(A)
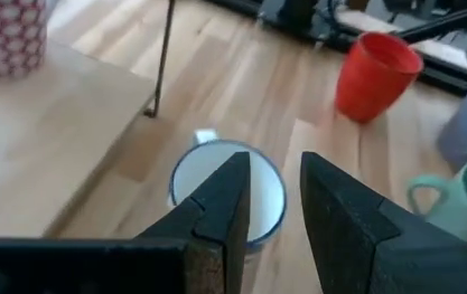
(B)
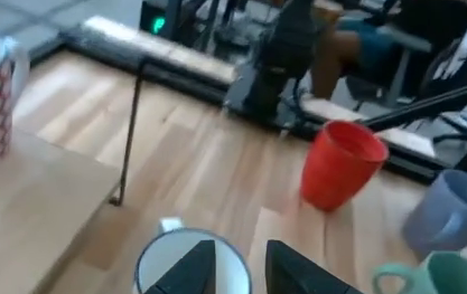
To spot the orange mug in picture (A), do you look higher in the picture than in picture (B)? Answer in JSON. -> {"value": "yes"}
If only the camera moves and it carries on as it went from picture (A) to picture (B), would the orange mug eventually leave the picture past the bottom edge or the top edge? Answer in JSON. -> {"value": "the bottom edge"}
